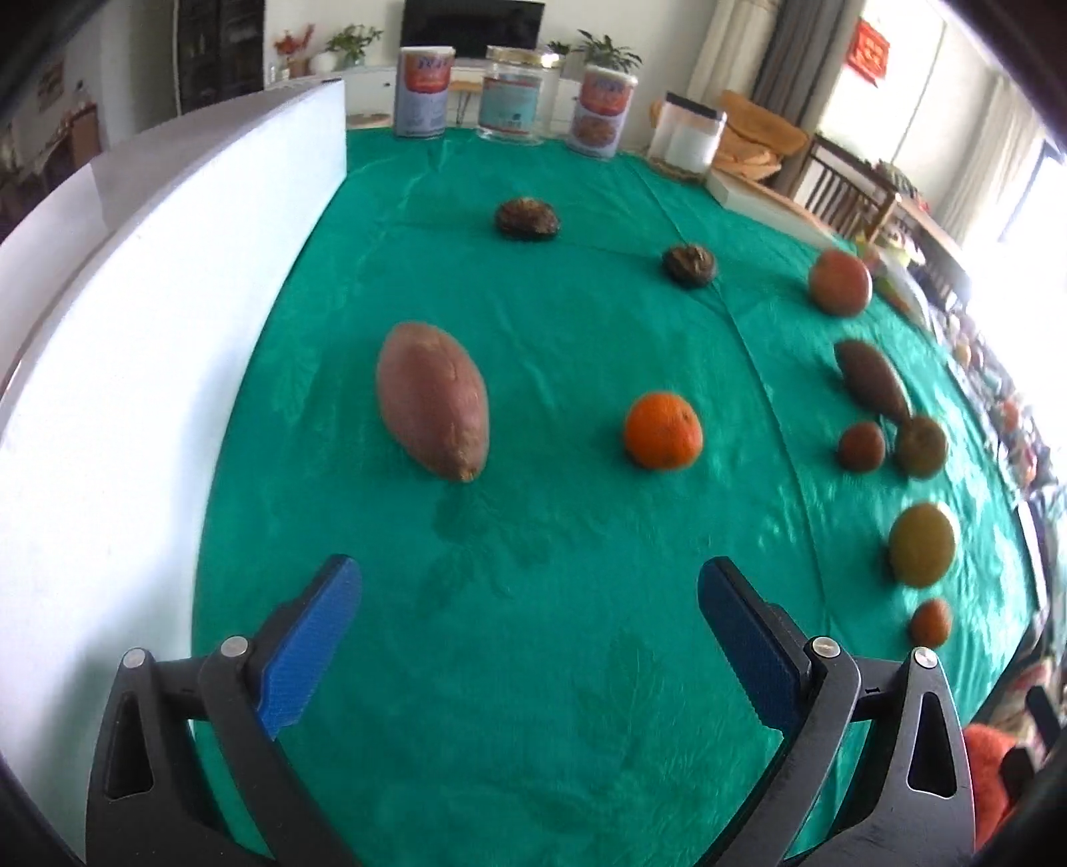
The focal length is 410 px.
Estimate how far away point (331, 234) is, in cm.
23.3
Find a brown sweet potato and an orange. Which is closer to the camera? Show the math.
Brown sweet potato: pixel (434, 399), depth ≈ 13.1 cm
Orange: pixel (662, 431), depth ≈ 15.3 cm
Compare the depths: 13.1 < 15.3
Closer to the camera: brown sweet potato
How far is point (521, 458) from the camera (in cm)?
16.2
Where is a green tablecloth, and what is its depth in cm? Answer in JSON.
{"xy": [574, 641], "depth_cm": 12.6}
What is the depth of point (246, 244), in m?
0.143
